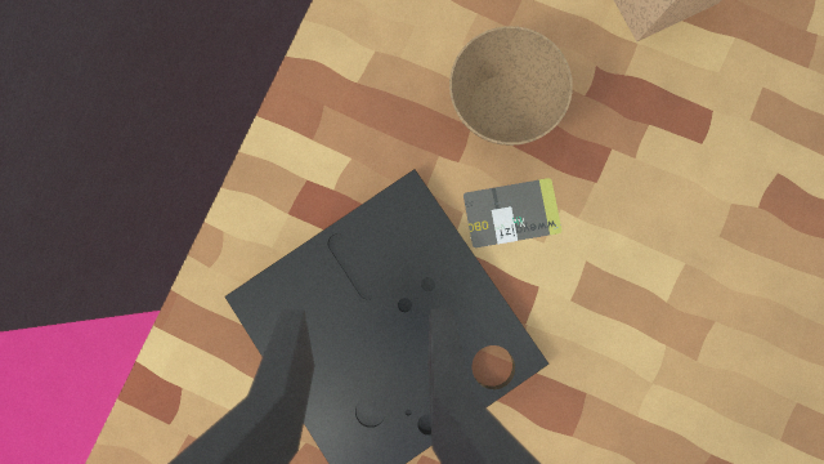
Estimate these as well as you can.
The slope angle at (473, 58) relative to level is 67 deg.
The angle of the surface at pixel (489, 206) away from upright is 90 deg.
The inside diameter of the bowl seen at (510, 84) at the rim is 10.1 cm.
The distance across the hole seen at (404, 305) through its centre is 1.3 cm.
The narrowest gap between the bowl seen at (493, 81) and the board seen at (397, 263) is 6.2 cm.
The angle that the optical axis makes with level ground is 84 deg.
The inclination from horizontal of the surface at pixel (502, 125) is 0 deg.
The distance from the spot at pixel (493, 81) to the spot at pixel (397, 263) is 19.8 cm.
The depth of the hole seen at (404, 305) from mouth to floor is 1.2 cm.
